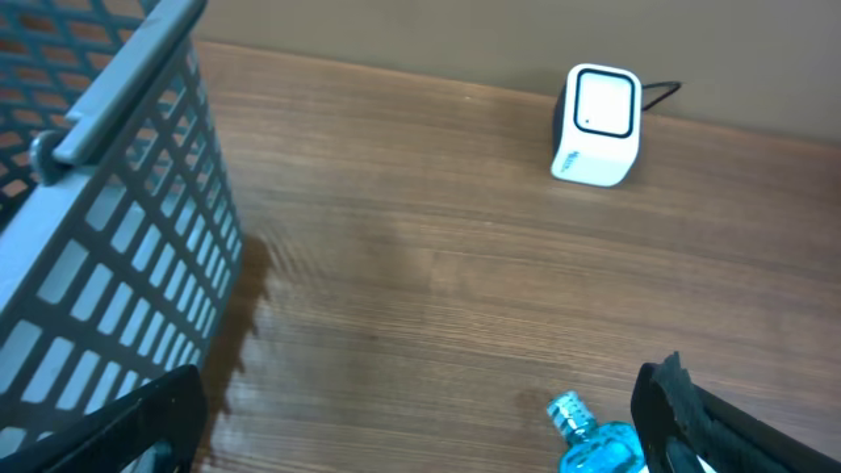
| fingertips → the bottle at column 606, row 448 (m) | 0.325 |
